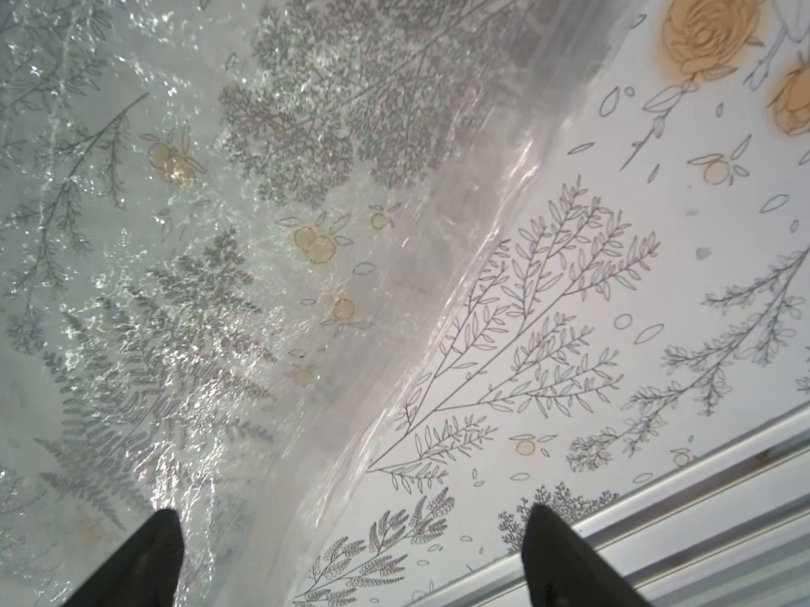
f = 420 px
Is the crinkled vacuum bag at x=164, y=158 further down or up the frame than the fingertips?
up

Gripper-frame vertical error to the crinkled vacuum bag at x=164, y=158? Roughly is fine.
up 6 centimetres

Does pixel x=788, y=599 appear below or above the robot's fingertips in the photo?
below

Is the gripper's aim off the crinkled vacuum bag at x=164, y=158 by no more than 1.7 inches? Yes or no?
no

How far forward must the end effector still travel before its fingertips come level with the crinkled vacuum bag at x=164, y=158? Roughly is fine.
9 centimetres

